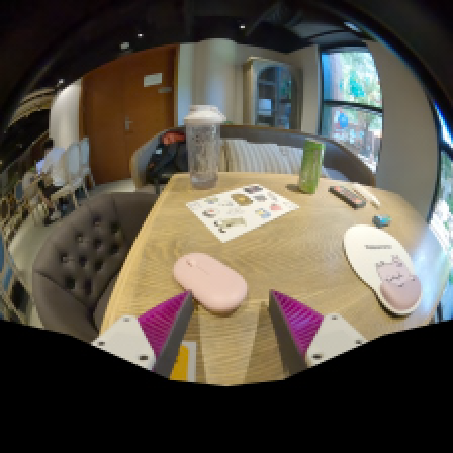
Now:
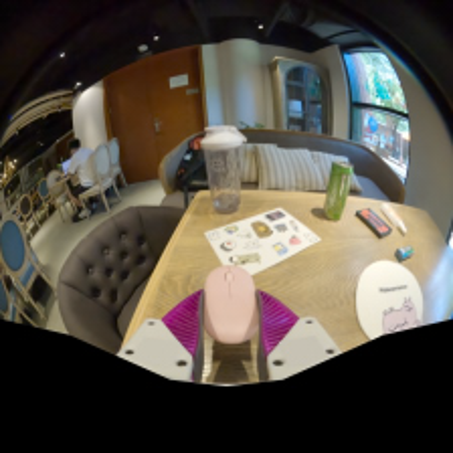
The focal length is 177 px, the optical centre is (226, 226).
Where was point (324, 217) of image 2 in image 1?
[299, 191]
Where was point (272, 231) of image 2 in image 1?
[252, 201]
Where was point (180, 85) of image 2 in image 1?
[154, 84]
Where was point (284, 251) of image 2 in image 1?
[267, 216]
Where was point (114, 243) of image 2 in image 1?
[88, 230]
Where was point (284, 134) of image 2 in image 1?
[253, 129]
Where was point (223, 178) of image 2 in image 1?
[203, 153]
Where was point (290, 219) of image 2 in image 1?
[267, 192]
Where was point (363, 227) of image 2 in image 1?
[337, 200]
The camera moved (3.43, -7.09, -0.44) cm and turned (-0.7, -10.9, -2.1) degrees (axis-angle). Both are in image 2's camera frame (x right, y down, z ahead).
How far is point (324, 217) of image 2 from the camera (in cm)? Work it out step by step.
Match in image 1: (299, 191)
Lens distortion: too large to triangulate
Estimated depth ≈ 41.6 cm
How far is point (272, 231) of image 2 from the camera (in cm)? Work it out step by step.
Match in image 1: (252, 201)
Lens distortion: small
With the camera's turn undone = (252, 201) rotated by (0.7, 10.9, 2.1) degrees = (289, 199)
Shift in y = 199 - 231 = -32 px
Pixels from centre = 199 - 226 = -27 px
Depth = (focal length × move down - pixels from centre × move ahead) / shift = (177 × (-7.09) - (-27) × (-0.44)) / (-32) = (-1254.93 - 11.88) / (-32) = -1266.81 / (-32) = 39.6 cm
